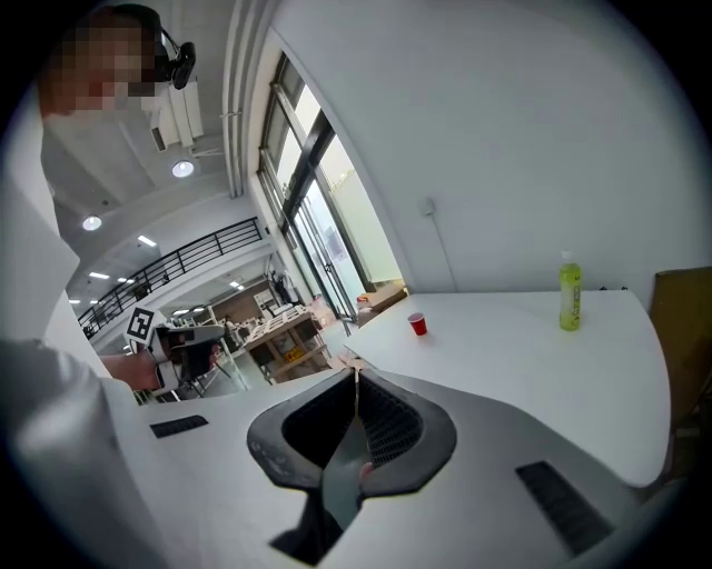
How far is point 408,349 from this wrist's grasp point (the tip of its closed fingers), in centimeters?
55.6

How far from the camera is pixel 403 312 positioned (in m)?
0.914

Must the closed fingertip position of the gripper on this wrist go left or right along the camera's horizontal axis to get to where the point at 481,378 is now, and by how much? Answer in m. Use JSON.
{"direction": "right", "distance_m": 0.314}

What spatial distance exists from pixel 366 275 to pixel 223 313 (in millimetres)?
5099

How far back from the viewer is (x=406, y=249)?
42.61 inches

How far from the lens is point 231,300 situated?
4653 millimetres

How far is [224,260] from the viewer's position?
155.51 inches

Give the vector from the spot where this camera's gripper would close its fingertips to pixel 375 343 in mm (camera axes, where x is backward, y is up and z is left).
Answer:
(-634, -211, -87)

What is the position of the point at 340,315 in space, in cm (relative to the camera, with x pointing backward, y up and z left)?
(-331.0, -58.0, 33.7)

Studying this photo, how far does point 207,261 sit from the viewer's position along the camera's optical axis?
12.333 feet

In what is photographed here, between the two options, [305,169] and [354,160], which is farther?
[305,169]

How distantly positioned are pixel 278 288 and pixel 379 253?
123.20 inches

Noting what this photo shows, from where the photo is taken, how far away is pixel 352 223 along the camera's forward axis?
74.56 inches

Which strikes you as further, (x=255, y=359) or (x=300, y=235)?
(x=300, y=235)

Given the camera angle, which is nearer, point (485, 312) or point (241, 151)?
point (485, 312)

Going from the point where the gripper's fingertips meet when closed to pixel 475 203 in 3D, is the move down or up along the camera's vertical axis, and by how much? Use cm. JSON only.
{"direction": "up", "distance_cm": 43.2}

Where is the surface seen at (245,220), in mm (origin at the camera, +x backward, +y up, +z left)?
(-4472, 2034, 3490)

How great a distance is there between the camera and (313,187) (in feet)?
7.017

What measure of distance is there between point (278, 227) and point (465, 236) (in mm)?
4327

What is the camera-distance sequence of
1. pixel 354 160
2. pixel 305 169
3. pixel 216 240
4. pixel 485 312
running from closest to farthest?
pixel 485 312 → pixel 354 160 → pixel 305 169 → pixel 216 240

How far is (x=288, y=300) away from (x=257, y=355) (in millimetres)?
2980

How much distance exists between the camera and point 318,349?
50.26 inches

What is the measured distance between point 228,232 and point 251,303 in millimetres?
2353

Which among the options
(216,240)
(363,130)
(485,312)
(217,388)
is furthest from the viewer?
(216,240)

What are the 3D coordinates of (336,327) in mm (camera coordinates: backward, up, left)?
(-3217, -807, 417)

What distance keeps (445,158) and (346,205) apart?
4.353 feet

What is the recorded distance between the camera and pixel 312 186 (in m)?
2.150
